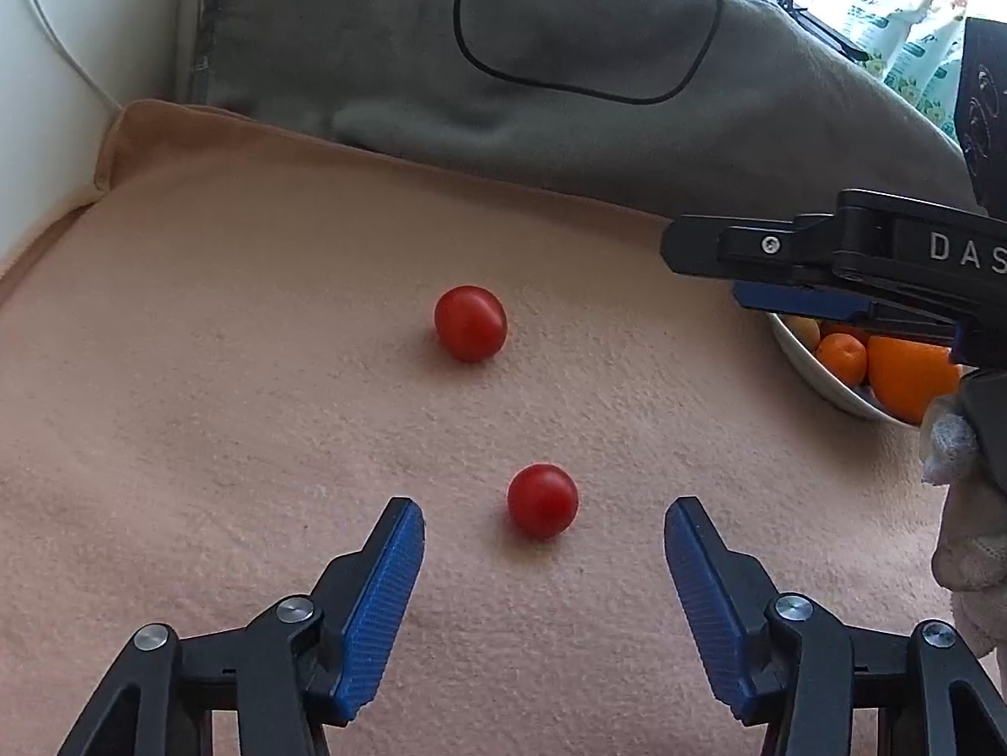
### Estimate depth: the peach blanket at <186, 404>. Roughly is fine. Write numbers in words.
Six inches

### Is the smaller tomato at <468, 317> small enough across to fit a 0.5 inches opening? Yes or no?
No

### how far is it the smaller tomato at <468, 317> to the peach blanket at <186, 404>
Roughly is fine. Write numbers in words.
Five inches

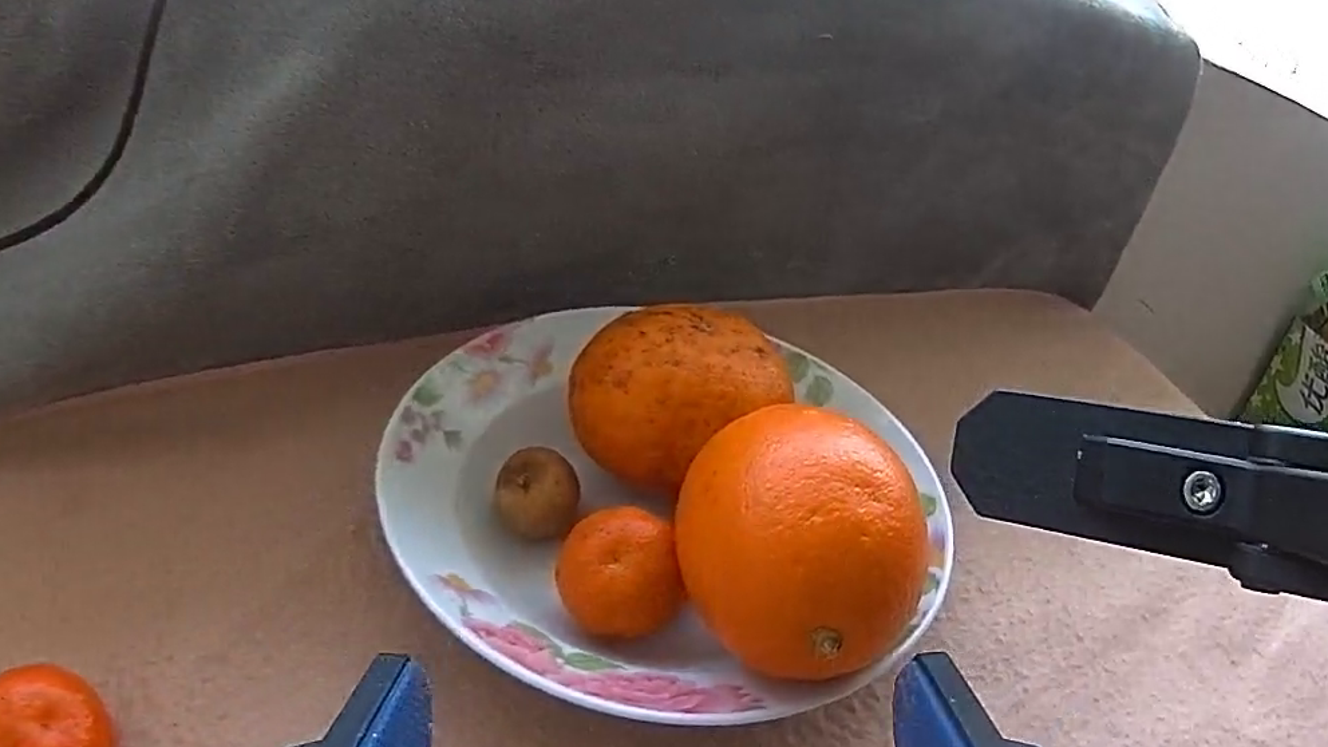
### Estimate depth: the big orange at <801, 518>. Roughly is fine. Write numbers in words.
Seven inches

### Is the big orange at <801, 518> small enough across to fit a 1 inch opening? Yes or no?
No

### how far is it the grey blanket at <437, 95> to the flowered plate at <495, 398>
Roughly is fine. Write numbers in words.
Four inches

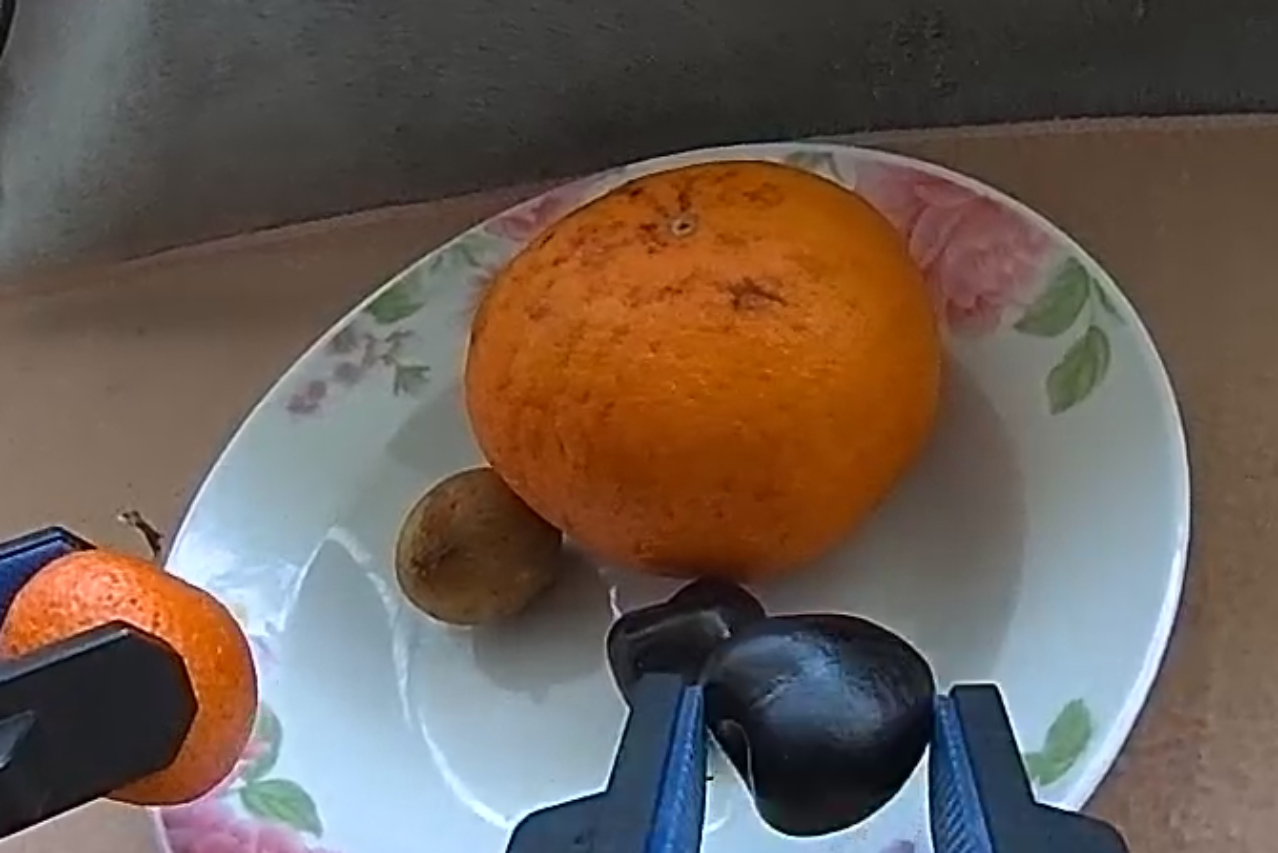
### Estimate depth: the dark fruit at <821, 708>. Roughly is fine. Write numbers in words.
Four inches

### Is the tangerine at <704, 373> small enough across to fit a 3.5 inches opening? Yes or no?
Yes

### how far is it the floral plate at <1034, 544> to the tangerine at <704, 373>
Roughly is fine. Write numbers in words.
Two inches

